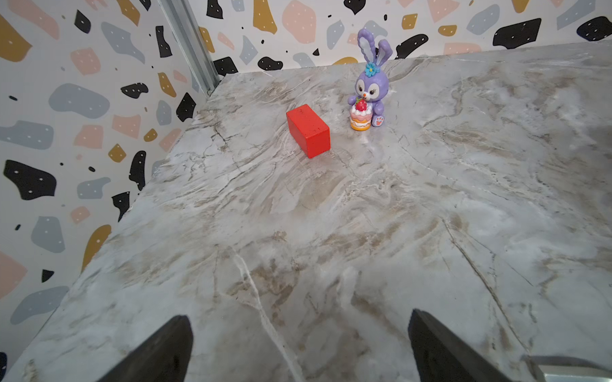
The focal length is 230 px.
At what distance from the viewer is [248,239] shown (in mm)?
207

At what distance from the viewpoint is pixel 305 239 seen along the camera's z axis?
198 mm

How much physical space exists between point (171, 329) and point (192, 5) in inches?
18.38

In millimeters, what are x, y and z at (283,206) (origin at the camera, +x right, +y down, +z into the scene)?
(-22, 15, 225)

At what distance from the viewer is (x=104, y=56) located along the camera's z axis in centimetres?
28.2

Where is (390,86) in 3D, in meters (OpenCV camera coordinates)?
(0.119, -0.137, 0.328)

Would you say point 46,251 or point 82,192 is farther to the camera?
point 82,192

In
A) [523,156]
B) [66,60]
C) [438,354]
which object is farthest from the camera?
[66,60]

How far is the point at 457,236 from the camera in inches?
7.14

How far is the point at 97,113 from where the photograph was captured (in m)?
0.277

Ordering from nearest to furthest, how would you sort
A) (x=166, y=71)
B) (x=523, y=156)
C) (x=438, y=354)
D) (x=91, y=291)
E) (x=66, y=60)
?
1. (x=438, y=354)
2. (x=91, y=291)
3. (x=523, y=156)
4. (x=66, y=60)
5. (x=166, y=71)

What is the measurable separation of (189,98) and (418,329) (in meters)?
0.479

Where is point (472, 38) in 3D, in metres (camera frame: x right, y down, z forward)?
(0.258, -0.221, 0.363)

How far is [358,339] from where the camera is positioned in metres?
0.148

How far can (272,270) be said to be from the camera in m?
0.185

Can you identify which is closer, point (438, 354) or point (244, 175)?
point (438, 354)

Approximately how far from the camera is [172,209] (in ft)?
0.802

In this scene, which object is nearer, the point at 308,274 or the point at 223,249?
the point at 308,274

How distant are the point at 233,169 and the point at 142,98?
0.659 feet

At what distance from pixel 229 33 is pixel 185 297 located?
15.89 inches

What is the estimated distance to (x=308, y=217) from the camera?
212 millimetres

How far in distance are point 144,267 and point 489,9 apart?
0.532 meters

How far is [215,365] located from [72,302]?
152mm
